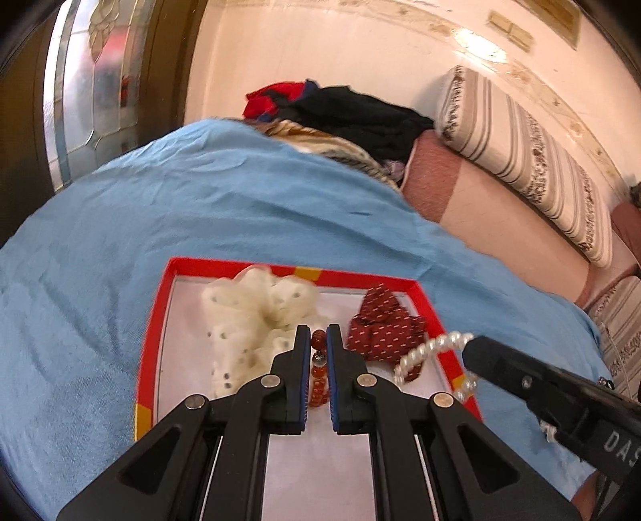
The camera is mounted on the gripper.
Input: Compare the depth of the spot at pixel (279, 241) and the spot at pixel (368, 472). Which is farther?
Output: the spot at pixel (279, 241)
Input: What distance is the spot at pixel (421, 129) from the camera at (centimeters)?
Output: 54.3 cm
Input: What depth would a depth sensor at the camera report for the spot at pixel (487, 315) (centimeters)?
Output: 31.3 cm
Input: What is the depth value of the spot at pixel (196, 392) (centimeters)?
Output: 14.4 cm
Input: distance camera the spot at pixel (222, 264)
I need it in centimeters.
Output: 20.3 cm
